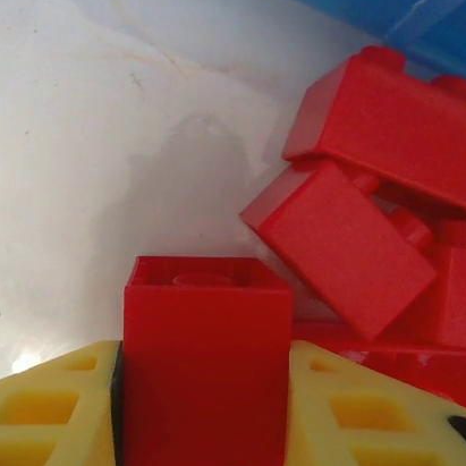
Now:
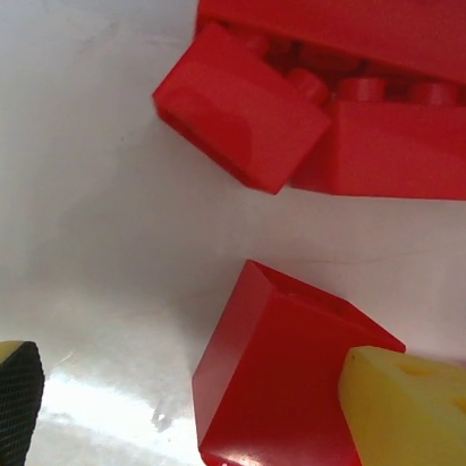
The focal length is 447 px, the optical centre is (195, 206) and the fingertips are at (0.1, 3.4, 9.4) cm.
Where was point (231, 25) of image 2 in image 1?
[347, 164]
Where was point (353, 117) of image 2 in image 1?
[462, 269]
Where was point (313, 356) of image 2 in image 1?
out of view
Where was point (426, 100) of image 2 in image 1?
out of view
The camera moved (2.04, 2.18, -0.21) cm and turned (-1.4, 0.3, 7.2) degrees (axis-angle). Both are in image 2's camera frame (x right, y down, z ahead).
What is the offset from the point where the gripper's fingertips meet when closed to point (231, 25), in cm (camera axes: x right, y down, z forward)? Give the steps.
Match in image 1: (347, 164)
Lens distortion: small
Without the rotation = (347, 164) rotated by (1.4, -0.3, -7.2) degrees = (338, 134)
Shift in y = 134 - 25 = 109 px
Pixels from centre = 134 - 206 = -72 px
Depth = (focal length * move down - pixels from centre * move ahead) / shift = (447 * 2.18 - (-72) * (-0.21)) / 109 = (974.46 - 15.12) / 109 = 959.34 / 109 = 8.8 cm
Right of the camera = (x - centre x) * depth / focal length = (231 - 195) * 8.8 / 447 = 0.7 cm
Down from the camera = (y - centre y) * depth / focal length = (25 - 206) * 8.8 / 447 = -3.6 cm
Offset = (right, down, depth) - fingertips = (0.7, -3.6, 8.8) - (0.1, 3.4, 9.4) = (0.6, -7.0, -0.6) cm
Would closing now pinch that exact spot? no
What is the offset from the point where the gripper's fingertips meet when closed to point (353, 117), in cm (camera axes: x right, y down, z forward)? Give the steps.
Match in image 1: (462, 269)
Lens distortion: small
Without the rotation = (462, 269) rotated by (1.4, -0.3, -7.2) degrees = (463, 224)
Shift in x = 463 - 353 = 110 px
Pixels from centre = 463 - 195 = 268 px
Depth = (focal length * move right - pixels from centre * move ahead) / shift = (447 * 2.04 - 268 * (-0.21)) / 110 = (911.88 - (-56.28)) / 110 = 968.16 / 110 = 8.8 cm
Right of the camera = (x - centre x) * depth / focal length = (353 - 195) * 8.8 / 447 = 3.1 cm
Down from the camera = (y - centre y) * depth / focal length = (117 - 206) * 8.8 / 447 = -1.8 cm
Offset = (right, down, depth) - fingertips = (3.1, -1.8, 8.8) - (0.1, 3.4, 9.4) = (3.0, -5.2, -0.6) cm
Would closing now pinch that exact spot? no
